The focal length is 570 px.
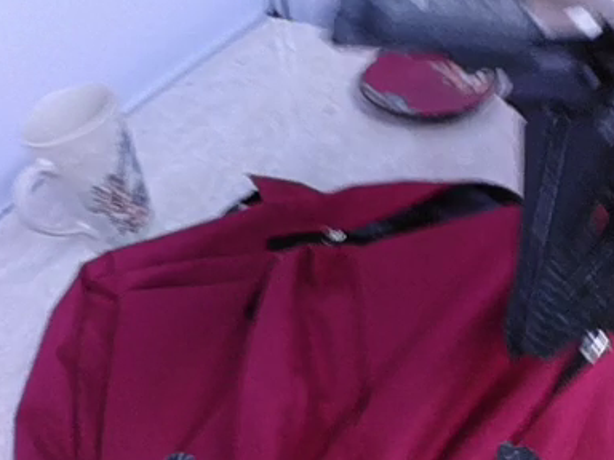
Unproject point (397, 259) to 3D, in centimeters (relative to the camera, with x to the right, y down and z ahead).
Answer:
(6.1, 2.0, 37.7)

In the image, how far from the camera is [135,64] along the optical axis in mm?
701

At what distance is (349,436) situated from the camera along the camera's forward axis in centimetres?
24.9

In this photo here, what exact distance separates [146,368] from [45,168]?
18.1 centimetres

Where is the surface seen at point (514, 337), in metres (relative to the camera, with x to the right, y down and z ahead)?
(0.068, 0.036, 0.177)

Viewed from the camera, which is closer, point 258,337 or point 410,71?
point 258,337

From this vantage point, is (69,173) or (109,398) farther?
(69,173)

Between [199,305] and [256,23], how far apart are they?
589 millimetres

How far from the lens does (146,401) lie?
348 mm

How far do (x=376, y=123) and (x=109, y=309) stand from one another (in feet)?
1.110

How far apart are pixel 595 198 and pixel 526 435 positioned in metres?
0.134

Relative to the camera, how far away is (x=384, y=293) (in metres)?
0.356

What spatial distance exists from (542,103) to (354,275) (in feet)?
0.741

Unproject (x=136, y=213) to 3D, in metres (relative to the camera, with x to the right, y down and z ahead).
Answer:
(-0.154, -0.014, 0.496)

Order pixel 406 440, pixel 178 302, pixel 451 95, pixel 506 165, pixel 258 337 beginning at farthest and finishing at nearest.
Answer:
pixel 451 95 → pixel 506 165 → pixel 178 302 → pixel 258 337 → pixel 406 440

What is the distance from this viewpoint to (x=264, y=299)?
13.73 inches

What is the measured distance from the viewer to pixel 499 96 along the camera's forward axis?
59.8cm

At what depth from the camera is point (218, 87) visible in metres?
0.702

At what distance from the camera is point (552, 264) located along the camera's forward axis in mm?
162

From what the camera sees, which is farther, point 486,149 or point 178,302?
point 486,149

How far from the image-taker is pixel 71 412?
0.351m

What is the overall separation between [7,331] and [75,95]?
223 mm

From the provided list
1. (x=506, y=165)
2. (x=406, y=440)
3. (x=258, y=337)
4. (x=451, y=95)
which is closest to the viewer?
(x=406, y=440)
